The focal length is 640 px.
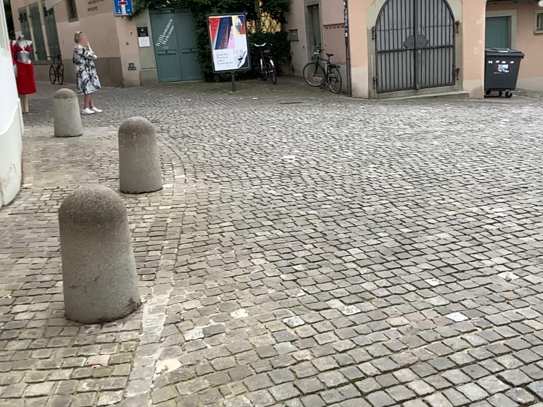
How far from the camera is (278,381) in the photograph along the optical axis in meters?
2.71

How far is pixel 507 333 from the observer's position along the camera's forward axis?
304 centimetres

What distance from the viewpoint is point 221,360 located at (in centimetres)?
292

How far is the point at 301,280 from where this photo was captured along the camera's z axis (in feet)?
12.5

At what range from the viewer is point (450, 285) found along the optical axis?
3.65 m

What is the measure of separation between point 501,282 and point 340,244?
45.3 inches

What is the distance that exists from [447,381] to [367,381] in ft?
1.10

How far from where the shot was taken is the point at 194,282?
12.6 ft

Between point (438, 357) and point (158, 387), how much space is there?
1237mm

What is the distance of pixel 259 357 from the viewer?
2923 millimetres

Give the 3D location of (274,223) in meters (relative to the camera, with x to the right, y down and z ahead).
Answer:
(0.03, 0.15, 4.88)

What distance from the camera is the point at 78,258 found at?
338 cm

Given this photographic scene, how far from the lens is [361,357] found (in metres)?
2.88

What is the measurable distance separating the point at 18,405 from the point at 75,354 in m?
0.43

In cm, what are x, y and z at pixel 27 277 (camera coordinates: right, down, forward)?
(-151, 45, 403)

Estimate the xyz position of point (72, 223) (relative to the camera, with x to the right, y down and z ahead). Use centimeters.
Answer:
(-103, 10, 337)
